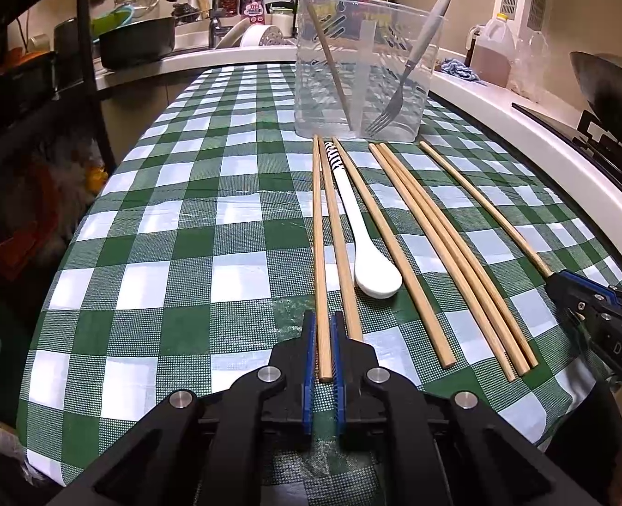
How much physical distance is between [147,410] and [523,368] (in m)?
0.179

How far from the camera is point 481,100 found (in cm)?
33.4

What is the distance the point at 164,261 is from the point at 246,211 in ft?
0.210

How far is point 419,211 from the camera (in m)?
0.191

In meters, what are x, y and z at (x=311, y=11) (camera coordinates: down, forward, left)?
(-0.213, 0.183, 0.003)

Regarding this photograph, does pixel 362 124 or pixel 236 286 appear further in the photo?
pixel 362 124

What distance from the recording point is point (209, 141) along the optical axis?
0.264m

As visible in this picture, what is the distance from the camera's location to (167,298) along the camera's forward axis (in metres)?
0.135

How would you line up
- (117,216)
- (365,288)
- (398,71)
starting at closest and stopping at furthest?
(365,288), (117,216), (398,71)

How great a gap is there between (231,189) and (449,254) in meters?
0.159

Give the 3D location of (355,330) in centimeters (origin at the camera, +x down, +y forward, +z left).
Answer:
(3.6, 12.6, -2.0)

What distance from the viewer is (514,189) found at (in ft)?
0.786

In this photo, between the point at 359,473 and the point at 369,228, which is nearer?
the point at 359,473

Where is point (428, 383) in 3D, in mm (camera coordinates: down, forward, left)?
(58, 108, -51)

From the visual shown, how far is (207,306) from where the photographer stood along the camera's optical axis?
0.439 ft

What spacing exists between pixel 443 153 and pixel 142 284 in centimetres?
30.6

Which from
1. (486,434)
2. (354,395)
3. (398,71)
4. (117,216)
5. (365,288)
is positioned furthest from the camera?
(398,71)

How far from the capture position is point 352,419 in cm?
6.2

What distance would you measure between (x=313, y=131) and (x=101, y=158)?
2.413ft

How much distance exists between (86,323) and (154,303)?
0.046m

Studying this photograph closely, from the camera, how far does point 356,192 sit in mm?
207

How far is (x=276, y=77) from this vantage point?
19.56 inches

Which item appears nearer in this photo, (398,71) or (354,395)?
(354,395)
